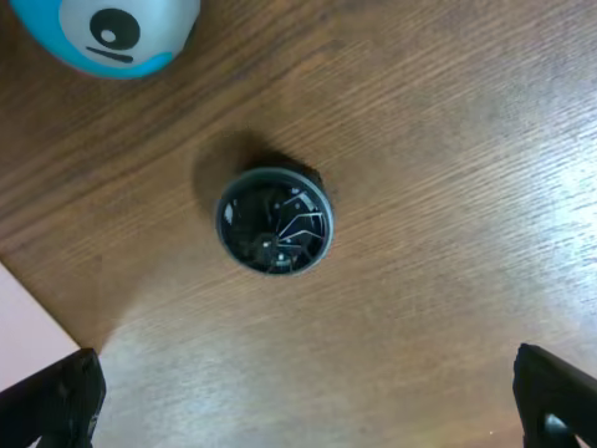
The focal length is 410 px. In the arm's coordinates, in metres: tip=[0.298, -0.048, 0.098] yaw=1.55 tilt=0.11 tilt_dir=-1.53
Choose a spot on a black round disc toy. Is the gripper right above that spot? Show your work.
Black round disc toy: pixel (274, 217)
Spot straight below the gripper: (320, 220)
Error right in the picture: about -0.020 m
Error up in the picture: about 0.001 m
Picture right, in the arm's axes = (cos(yaw), sin(yaw)) = (cos(1.55), sin(1.55)) = (0.021, 1.000)
Picture up, in the arm's axes = (-sin(yaw), cos(yaw)) = (-1.000, 0.021)
Move = error right * picture right + error up * picture up = -0.020 * (0.021, 1.000) + 0.001 * (-1.000, 0.021) = (-0.001, -0.020) m
Target = tip + move = (0.298, -0.048) + (-0.001, -0.020) = (0.297, -0.068) m
Distance to move = sqrt((-0.001)^2 + (-0.020)^2) = 0.02002 m
Lined up (within 0.02 m)? 0.02002 >= 0.02, so no
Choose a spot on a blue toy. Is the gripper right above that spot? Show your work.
Blue toy: pixel (117, 37)
Spot straight below the gripper: (320, 220)
Error right in the picture: about -0.061 m
Error up in the picture: about 0.071 m
Picture right, in the arm's axes = (cos(yaw), sin(yaw)) = (cos(1.55), sin(1.55)) = (0.021, 1.000)
Picture up, in the arm's axes = (-sin(yaw), cos(yaw)) = (-1.000, 0.021)
Move = error right * picture right + error up * picture up = -0.061 * (0.021, 1.000) + 0.071 * (-1.000, 0.021) = (-0.072, -0.060) m
Target = tip + move = (0.298, -0.048) + (-0.072, -0.060) = (0.226, -0.108) m
Distance to move = sqrt((-0.072)^2 + (-0.060)^2) = 0.094 m
Lined up (within 0.02 m)? 0.094 >= 0.02, so no
